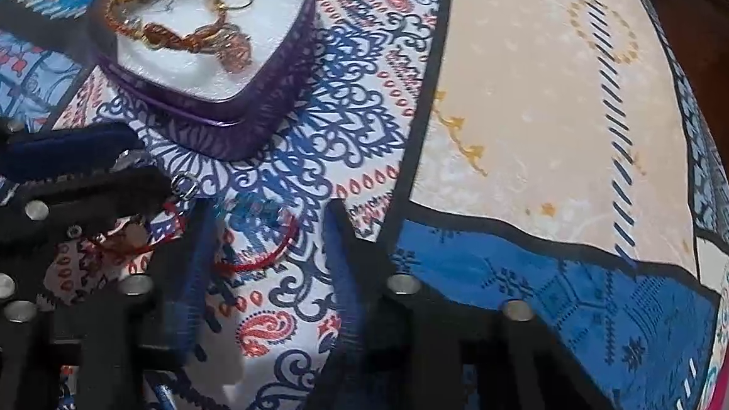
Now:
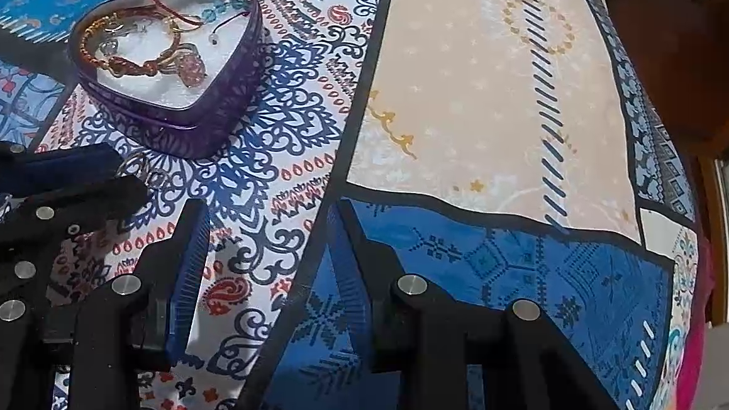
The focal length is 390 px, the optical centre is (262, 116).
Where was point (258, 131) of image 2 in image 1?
[309, 133]
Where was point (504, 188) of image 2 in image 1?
[576, 214]
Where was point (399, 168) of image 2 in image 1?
[468, 187]
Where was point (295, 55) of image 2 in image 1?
[350, 43]
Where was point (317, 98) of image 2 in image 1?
[377, 97]
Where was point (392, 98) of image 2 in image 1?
[460, 101]
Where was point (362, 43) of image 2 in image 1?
[426, 35]
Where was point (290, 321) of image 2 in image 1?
[341, 368]
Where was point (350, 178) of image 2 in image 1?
[414, 197]
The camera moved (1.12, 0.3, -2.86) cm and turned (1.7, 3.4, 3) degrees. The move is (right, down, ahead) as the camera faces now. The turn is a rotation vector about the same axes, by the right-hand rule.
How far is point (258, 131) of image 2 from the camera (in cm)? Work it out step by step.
Match in image 1: (309, 133)
Lens distortion: small
With the camera's turn undone = (309, 133) rotated by (-1.7, -3.4, -3) degrees = (287, 143)
Shift in x = 287 - 258 = 29 px
Pixels from centre = 287 - 262 = 25 px
Depth = (focal length * move right - pixels from centre * move ahead) / shift = (390 * 1.12 - 25 * (-2.86)) / 29 = (436.8 - (-71.5)) / 29 = 508.3 / 29 = 17.5 cm
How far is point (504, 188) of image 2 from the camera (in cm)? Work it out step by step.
Match in image 1: (576, 214)
Lens distortion: too large to triangulate
Depth by eye ≈ 14.6 cm
